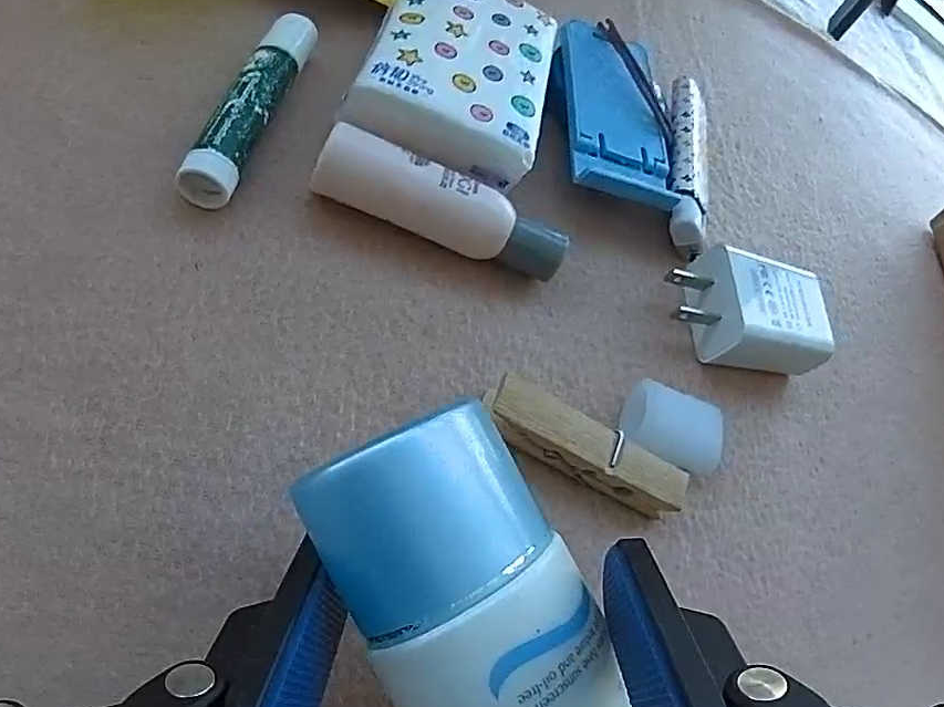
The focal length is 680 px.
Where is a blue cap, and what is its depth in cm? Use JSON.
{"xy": [419, 522], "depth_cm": 9.7}
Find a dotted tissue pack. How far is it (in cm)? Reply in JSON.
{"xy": [450, 83], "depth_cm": 17.4}
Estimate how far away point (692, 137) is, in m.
0.226
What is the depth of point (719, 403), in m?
0.205
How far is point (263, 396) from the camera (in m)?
0.152
